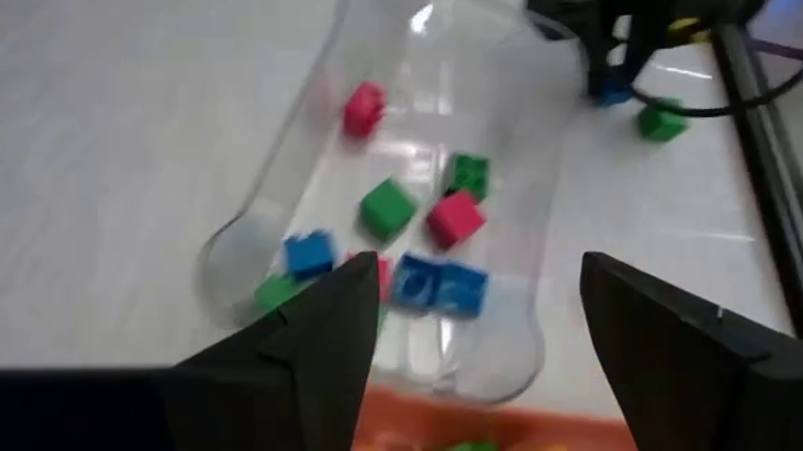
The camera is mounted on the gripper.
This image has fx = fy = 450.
**Does the green cube located at <387, 208> come in narrower than 0.024 meters?
A: No
B: Yes**
A: No

**The green studded brick located at <468, 166> is fixed in place; which horizontal direction should the blue brick located at <310, 257> be shifted to reach it?
A: right
B: left**
A: right

**In the image, is the green studded brick located at <468, 166> up or down from the small green block located at <275, 282>?
A: down
B: up**
B: up

**I'm trying to figure out the layout here. Is the small green block located at <275, 282> on the left or the right of the green studded brick located at <468, 166> in the photo?
A: left
B: right**
A: left

**If you start at the blue brick located at <310, 257> and move toward the green studded brick located at <468, 166> in the picture, do you go down or up?
A: down
B: up**
B: up

